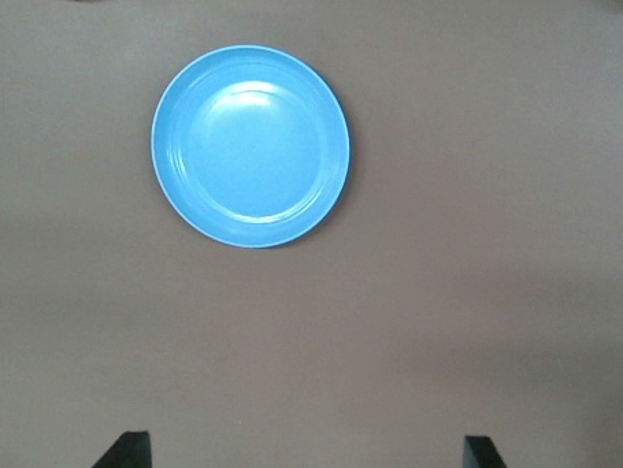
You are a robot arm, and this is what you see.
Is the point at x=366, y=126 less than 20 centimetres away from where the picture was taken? no
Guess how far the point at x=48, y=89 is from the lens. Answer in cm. Close to 57 centimetres.
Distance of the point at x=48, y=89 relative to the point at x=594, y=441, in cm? Best guess: 71 centimetres.
